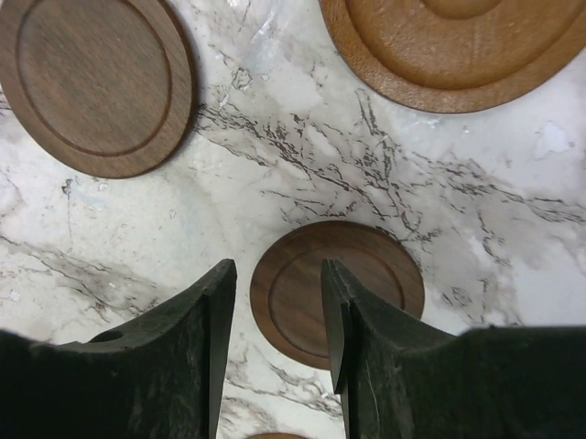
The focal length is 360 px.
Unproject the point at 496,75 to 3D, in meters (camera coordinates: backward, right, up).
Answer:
(-0.139, 0.079, 0.057)

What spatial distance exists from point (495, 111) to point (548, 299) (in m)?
0.103

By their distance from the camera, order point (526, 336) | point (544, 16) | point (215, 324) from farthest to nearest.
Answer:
point (544, 16) > point (215, 324) > point (526, 336)

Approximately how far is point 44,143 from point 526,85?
209mm

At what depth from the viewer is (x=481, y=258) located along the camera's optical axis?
17.8cm

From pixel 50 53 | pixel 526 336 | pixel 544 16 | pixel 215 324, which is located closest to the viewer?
pixel 526 336

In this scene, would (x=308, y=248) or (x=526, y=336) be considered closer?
(x=526, y=336)

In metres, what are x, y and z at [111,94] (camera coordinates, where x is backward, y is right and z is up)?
(-0.157, -0.081, 0.056)

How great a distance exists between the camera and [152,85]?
0.505 ft

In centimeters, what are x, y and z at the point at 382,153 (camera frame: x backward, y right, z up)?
(-16.3, 4.0, 3.1)

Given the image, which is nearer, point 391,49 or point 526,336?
point 526,336

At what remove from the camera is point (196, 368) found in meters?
0.086

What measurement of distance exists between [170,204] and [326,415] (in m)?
0.162

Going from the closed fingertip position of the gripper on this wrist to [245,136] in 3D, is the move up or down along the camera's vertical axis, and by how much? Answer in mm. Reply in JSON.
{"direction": "up", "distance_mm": 57}

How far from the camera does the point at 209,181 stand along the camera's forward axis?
17.5cm

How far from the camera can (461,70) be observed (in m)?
0.139

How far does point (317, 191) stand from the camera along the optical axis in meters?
0.172

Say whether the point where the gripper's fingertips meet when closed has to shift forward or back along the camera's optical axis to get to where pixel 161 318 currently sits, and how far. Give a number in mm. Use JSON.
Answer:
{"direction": "back", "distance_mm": 64}

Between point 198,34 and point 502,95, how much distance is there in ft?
0.413

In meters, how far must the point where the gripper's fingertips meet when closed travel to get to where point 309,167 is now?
0.049

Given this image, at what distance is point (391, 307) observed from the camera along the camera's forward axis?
93 mm

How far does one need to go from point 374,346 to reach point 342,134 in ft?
0.381

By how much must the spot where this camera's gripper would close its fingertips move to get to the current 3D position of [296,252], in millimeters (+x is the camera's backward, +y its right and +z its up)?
(-29, 8, 3)

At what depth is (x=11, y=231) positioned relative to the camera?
0.195m

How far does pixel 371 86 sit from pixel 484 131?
5.6 centimetres

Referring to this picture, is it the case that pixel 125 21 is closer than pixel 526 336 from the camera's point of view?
No

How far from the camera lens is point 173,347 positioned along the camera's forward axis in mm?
70
